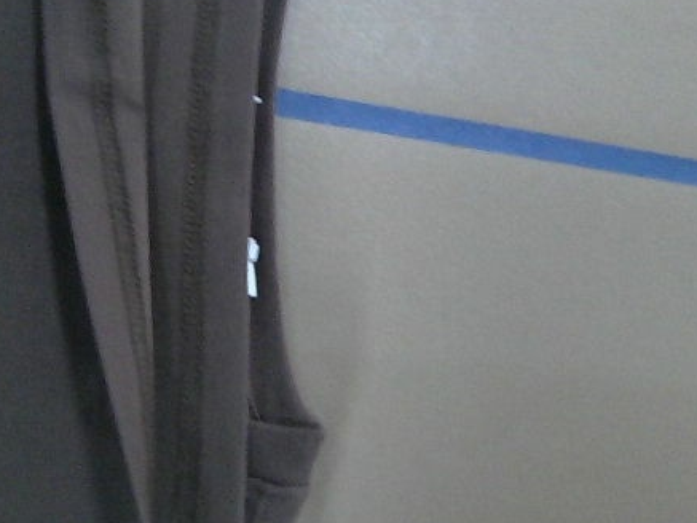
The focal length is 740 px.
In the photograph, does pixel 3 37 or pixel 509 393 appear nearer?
pixel 3 37

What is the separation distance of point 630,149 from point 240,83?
0.15 metres

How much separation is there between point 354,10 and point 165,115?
0.08 metres

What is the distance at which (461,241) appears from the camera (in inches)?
10.26

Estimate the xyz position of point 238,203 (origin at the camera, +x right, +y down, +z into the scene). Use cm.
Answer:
(-3.5, -1.9, 23.5)

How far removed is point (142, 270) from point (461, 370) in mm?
112

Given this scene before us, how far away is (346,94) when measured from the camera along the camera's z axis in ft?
0.84

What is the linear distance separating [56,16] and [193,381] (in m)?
0.12

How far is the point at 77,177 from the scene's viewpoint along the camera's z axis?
22.3 centimetres

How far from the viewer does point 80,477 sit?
0.22 m

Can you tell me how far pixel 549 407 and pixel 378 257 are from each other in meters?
0.08

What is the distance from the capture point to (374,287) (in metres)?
0.25

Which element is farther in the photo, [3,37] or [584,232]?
[584,232]

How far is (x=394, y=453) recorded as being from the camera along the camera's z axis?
246 millimetres

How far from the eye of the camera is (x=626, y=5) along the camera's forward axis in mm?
285

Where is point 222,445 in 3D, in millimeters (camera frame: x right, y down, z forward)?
(-39, 57, 226)

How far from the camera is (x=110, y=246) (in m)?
0.22

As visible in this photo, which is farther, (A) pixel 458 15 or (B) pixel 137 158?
(A) pixel 458 15

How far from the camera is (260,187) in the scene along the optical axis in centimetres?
24.1

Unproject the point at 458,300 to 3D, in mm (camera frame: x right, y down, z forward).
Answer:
(38, 13, 258)

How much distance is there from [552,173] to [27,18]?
186 millimetres
